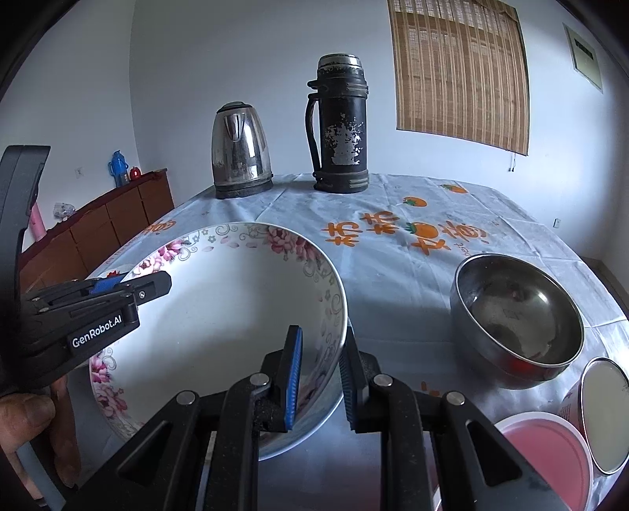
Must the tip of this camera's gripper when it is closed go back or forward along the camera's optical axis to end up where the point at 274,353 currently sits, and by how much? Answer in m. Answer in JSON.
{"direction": "back", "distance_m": 0.036}

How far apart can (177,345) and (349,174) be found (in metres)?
0.474

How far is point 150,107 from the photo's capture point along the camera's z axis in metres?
1.553

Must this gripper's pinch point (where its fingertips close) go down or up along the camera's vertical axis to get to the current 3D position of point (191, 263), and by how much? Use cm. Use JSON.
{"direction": "up", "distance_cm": 4.3}

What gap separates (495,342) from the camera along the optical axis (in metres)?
0.105

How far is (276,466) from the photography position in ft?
0.356

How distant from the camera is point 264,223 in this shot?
0.585ft

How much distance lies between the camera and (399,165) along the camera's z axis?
5.262ft

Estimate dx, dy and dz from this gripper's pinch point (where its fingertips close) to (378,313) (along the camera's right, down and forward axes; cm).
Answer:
(5.6, 0.2, 8.6)

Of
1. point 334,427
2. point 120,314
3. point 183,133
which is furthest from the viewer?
point 183,133

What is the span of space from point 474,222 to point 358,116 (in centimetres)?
32.1

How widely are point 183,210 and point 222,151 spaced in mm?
175

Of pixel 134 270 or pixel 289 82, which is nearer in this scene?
pixel 134 270

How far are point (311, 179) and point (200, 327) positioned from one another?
0.571 m

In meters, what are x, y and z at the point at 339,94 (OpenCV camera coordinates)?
(0.047, -0.361, 0.399)

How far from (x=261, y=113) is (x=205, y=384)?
6.380ft

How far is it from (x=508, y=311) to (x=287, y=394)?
0.620ft

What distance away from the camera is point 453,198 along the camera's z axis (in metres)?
0.498

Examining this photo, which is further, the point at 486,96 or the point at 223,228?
the point at 486,96

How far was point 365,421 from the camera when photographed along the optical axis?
62 millimetres

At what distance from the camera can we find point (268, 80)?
54.14 inches

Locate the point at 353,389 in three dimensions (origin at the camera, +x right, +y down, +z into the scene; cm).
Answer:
(1.2, 3.9, 7.2)

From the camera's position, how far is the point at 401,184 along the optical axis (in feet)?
1.946

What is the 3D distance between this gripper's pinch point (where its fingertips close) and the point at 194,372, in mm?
86

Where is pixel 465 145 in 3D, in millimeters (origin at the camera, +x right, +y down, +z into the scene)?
(1115, -938, 1381)

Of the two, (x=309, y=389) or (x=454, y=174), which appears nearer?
(x=309, y=389)

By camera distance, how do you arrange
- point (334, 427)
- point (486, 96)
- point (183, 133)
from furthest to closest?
point (183, 133) → point (486, 96) → point (334, 427)
